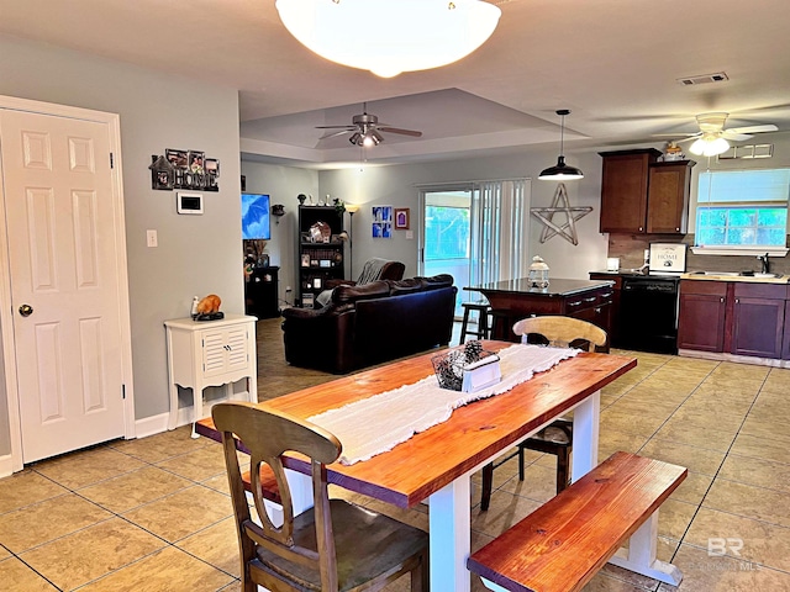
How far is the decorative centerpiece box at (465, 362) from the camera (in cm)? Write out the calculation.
Edges: (437, 381), (497, 354)
Physical span ≈ 25.1 cm
Span in pixels = √((497 - 437)² + (381 - 354)²) = 66 px
Focal length ≈ 570 px
Distance = focal length · physical span / span in pixels = 570 · 25.1 / 66 = 216.8 cm
